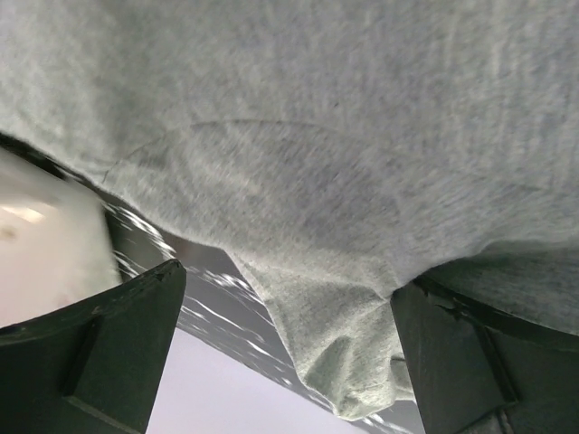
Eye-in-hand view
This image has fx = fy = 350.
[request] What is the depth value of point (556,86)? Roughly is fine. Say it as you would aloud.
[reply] seven centimetres
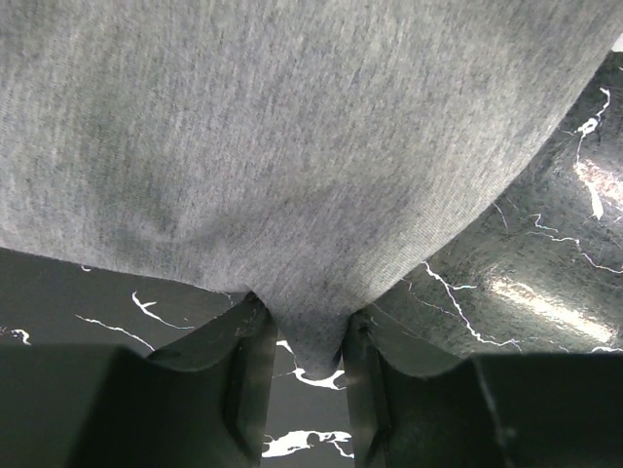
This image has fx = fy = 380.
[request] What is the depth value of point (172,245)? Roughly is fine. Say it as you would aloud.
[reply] twelve centimetres
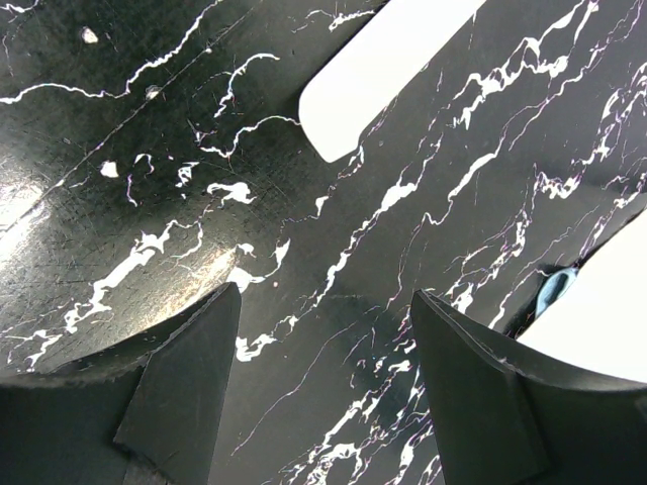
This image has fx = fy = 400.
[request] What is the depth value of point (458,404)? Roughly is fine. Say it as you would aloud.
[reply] ten centimetres
